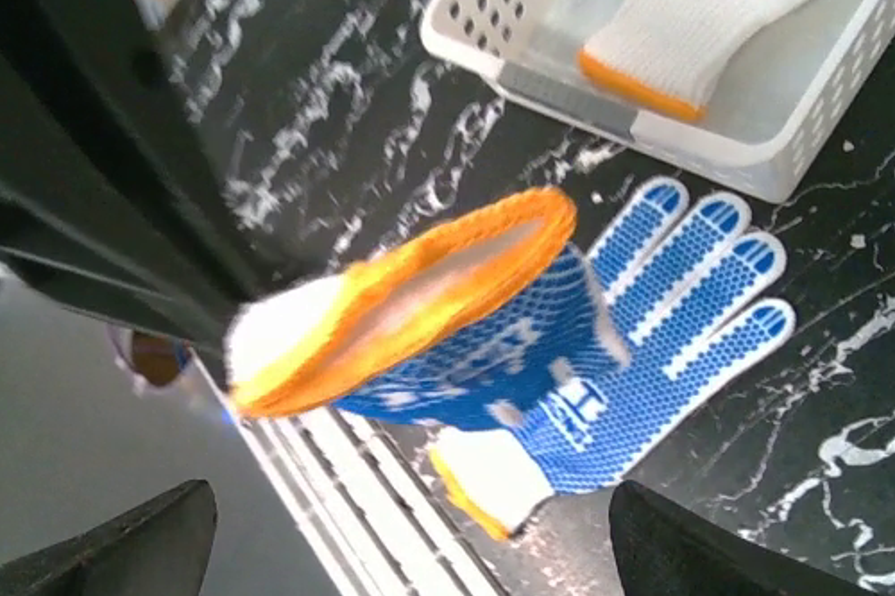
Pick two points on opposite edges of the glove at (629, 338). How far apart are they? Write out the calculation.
Physical size ≈ 21.5 cm
Endpoints: (449, 495), (751, 233)
Size in pixels = sqrt((751 - 449)^2 + (495 - 233)^2) = 400 px
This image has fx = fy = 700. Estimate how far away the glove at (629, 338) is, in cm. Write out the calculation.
Distance from the camera = focal length * physical size / size in pixels = 700 * 21.5 / 400 = 37.6 cm
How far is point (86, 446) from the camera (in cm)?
63.0
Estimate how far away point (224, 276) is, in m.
0.168
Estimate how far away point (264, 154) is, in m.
0.558
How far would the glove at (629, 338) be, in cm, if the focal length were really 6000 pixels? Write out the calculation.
Distance from the camera = focal length * physical size / size in pixels = 6000 * 21.5 / 400 = 322.5 cm
